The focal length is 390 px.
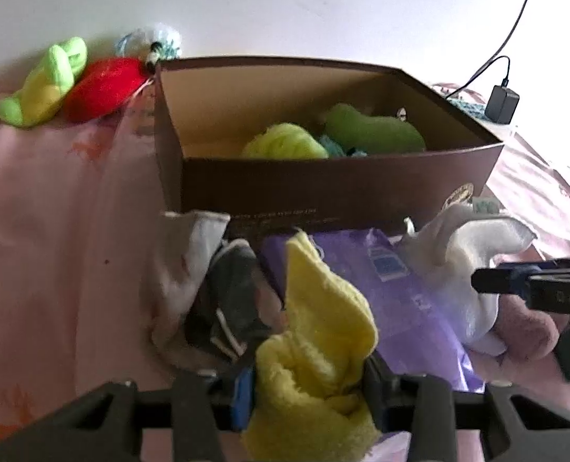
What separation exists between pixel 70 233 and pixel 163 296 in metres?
0.175

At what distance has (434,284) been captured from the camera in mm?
279

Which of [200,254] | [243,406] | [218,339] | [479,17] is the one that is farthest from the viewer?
[479,17]

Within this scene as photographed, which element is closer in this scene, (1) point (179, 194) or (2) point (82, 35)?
(1) point (179, 194)

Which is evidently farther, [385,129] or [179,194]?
[385,129]

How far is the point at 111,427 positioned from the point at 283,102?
443 mm

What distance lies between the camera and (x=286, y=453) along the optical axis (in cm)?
11.5

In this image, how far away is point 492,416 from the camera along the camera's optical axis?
0.243ft

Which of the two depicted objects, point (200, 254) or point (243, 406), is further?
point (200, 254)

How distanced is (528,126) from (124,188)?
109.2 cm

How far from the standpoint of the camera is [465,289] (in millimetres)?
271

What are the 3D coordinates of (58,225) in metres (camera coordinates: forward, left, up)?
(0.352, 0.231, 0.010)

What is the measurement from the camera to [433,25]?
2.349ft

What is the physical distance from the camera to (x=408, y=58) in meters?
0.764

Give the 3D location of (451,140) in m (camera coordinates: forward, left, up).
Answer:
(0.435, -0.198, 0.112)

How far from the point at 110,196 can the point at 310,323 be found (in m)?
0.321

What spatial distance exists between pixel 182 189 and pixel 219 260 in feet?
0.188

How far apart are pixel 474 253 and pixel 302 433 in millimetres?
210

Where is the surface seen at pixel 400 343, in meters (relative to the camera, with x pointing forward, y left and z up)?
(0.222, -0.069, -0.067)

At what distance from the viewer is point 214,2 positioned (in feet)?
1.947

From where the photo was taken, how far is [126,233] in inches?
13.38

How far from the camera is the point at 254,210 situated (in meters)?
0.281

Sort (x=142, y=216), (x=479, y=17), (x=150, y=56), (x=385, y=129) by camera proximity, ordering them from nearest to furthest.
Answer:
(x=142, y=216) < (x=385, y=129) < (x=150, y=56) < (x=479, y=17)
